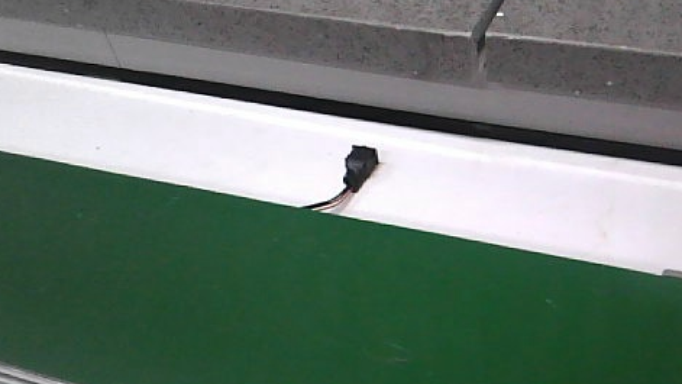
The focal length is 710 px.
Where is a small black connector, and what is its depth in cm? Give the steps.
Position in the image: (364, 158)
Edges: (346, 188), (369, 147)
Apparent size = √((369 - 346)² + (188 - 147)²) = 47 px
Real size ≈ 3.8 cm
Depth = focal length × real size / apparent size = 710 × 3.8 / 47 = 57.4 cm
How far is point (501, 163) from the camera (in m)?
0.554
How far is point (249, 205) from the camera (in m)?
0.443
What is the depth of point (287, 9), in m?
0.551
